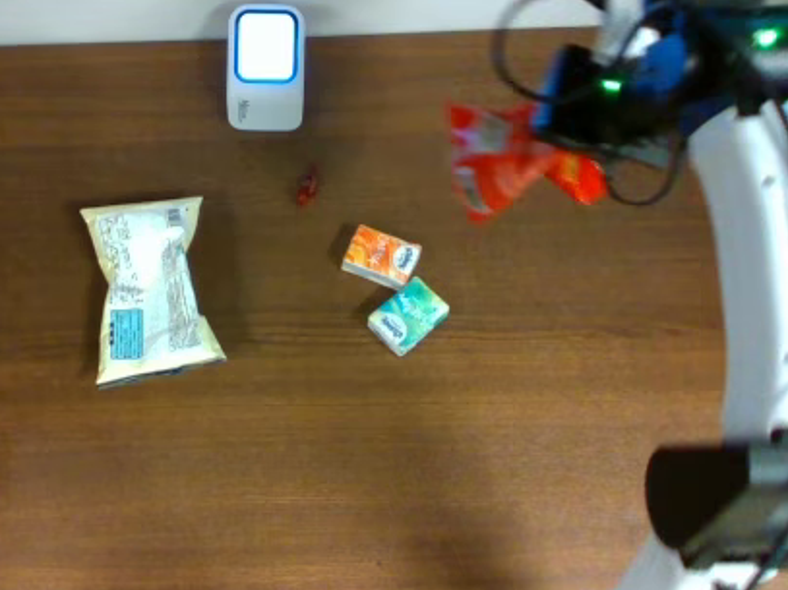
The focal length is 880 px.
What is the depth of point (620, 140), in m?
0.627
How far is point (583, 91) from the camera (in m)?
0.630
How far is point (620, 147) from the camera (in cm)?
64.7
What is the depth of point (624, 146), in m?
0.647
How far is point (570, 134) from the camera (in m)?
0.638
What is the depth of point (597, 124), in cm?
62.4
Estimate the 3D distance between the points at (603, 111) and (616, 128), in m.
0.015
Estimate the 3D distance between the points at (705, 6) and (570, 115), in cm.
13.0
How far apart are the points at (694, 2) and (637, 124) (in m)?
0.091
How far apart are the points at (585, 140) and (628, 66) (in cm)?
6.3
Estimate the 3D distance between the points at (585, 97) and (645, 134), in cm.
5.1
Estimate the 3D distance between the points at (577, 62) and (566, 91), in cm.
2.3
